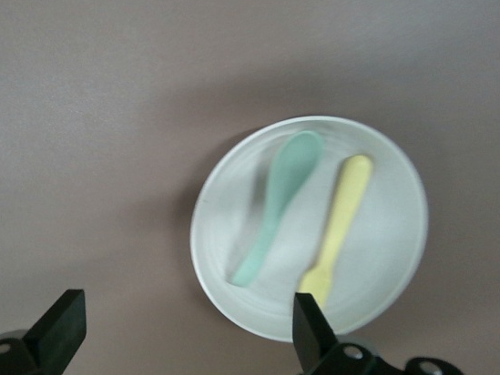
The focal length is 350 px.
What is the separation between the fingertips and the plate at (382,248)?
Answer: 22.7 centimeters.
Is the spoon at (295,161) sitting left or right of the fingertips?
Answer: Right.
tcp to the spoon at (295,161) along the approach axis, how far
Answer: 12.6 centimeters.
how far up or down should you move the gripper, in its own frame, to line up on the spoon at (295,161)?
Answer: Up by 6.6 centimeters.
